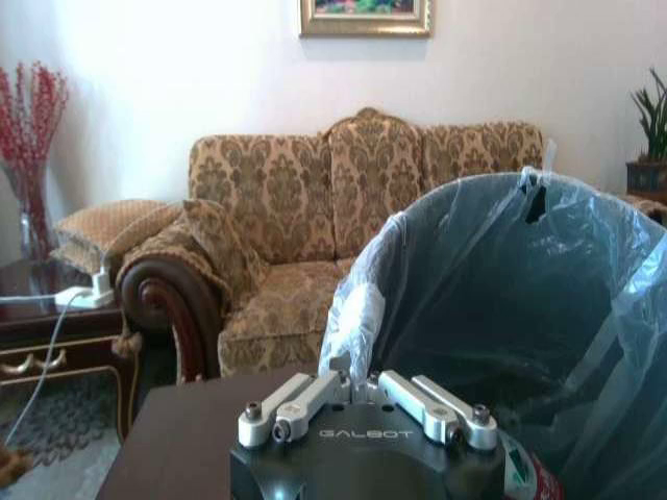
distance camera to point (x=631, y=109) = 2.39 meters.
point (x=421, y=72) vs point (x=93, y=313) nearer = Point (x=93, y=313).
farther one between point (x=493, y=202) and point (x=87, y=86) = Point (x=87, y=86).
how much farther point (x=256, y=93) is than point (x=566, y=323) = 1.71 meters.
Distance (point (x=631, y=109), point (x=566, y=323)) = 2.94 meters.
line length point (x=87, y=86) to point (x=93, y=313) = 1.13 meters.
